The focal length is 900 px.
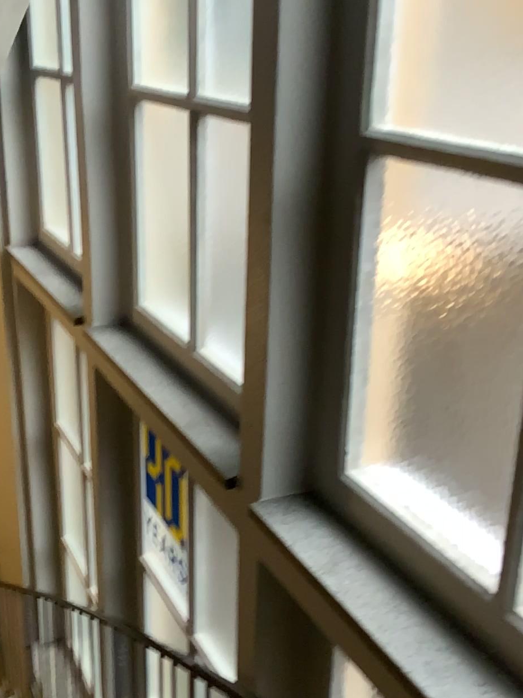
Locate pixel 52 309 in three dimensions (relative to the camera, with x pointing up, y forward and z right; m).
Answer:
(0.20, 4.36, -1.03)

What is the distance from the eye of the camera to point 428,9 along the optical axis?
211cm

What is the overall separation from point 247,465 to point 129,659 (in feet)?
7.05

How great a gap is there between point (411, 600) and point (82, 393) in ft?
8.12

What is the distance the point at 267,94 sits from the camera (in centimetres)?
211

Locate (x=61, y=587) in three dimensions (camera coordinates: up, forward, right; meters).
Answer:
(-1.31, 4.83, -1.10)

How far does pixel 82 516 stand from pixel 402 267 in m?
2.75

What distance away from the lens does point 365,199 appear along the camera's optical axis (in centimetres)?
212

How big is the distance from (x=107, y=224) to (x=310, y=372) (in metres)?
1.70

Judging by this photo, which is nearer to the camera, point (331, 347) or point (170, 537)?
point (331, 347)

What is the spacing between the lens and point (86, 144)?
365 cm

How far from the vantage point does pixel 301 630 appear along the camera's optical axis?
2.60 metres

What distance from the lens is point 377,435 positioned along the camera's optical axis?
2.35m

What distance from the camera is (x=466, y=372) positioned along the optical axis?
1.87m

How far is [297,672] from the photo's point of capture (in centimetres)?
265

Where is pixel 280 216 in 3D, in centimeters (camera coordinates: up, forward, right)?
(32, 220, 5)

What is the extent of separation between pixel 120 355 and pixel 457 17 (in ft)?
6.24

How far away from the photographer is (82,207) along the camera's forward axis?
12.4ft

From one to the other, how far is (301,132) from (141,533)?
2368mm
